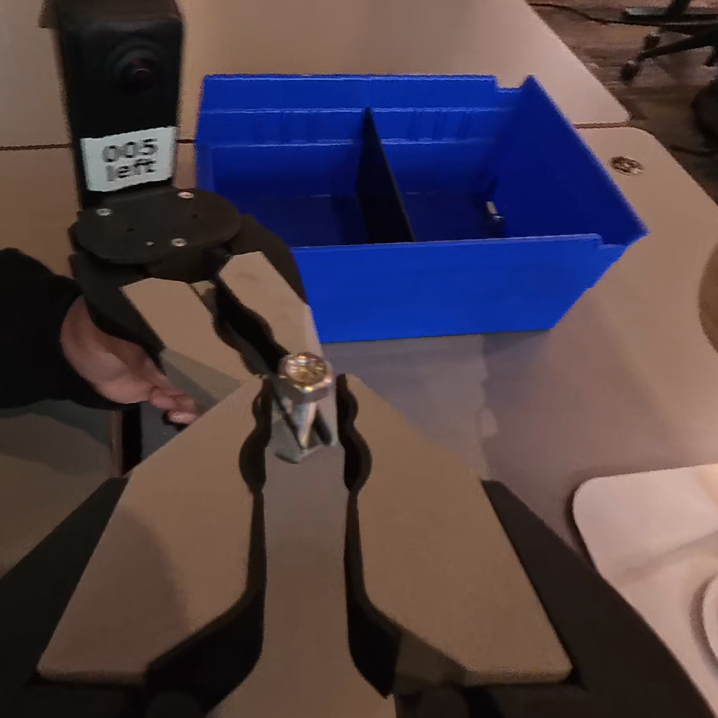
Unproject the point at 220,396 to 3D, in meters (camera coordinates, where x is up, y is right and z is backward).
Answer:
(-0.014, -0.050, -0.181)

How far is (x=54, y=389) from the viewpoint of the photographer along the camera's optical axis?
31.1cm

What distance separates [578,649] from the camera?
65 mm

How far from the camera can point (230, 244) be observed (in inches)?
9.44

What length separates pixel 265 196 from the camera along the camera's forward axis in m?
0.510

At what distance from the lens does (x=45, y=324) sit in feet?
0.965

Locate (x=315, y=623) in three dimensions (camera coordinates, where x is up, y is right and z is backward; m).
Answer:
(-0.150, -0.025, -0.273)

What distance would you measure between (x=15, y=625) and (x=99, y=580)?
0.038 feet

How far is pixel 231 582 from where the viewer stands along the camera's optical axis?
69 mm

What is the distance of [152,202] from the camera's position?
0.247 m

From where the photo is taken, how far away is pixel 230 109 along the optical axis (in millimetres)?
451

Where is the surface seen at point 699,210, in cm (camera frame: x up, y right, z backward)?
(14.4, 34.2, -59.1)

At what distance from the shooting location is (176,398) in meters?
0.256
